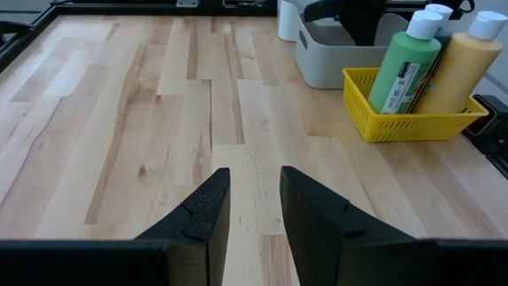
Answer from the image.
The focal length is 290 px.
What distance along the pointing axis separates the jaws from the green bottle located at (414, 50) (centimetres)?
about 22.0 centimetres
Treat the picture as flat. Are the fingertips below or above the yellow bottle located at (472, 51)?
below
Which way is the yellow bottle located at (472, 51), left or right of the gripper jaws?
right
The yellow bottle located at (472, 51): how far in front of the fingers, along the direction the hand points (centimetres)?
about 22.6 centimetres
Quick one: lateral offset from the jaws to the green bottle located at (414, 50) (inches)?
7.3 inches to the right
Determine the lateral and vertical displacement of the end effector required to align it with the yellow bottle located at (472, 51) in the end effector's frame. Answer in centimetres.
25.5 centimetres to the right, then 2.8 centimetres up
